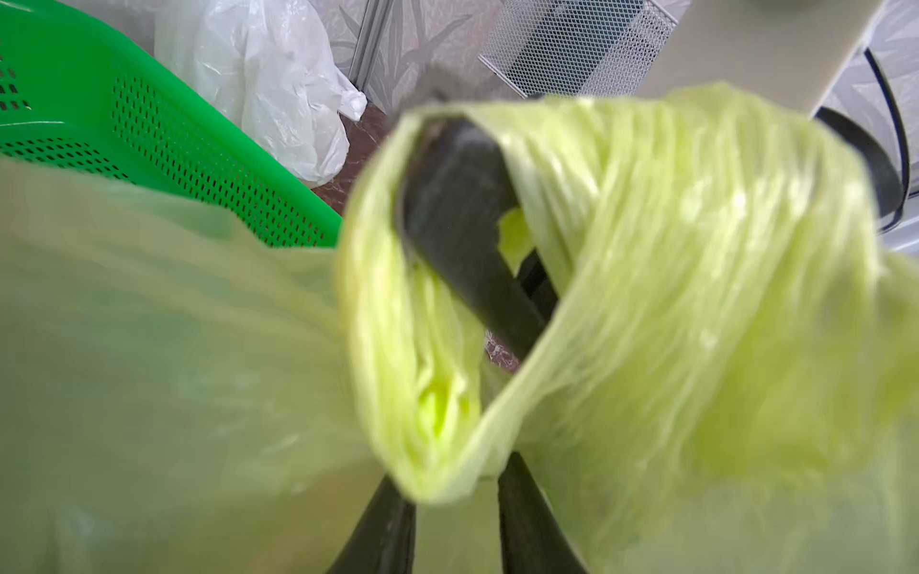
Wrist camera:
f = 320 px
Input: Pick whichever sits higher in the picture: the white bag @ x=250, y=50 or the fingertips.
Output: the white bag @ x=250, y=50
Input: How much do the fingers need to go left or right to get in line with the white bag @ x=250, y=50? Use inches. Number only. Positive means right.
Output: -7.8
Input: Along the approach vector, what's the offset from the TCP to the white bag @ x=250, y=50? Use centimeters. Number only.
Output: 30.7
